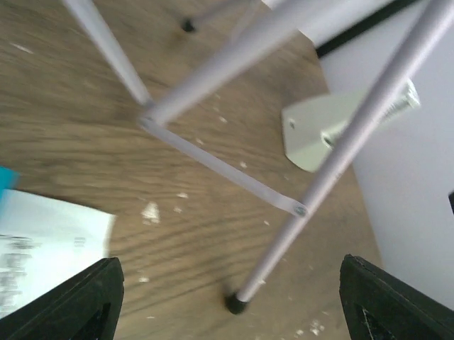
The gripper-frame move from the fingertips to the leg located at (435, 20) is 9.1 cm right, 8.1 cm up and 6.8 cm forward.
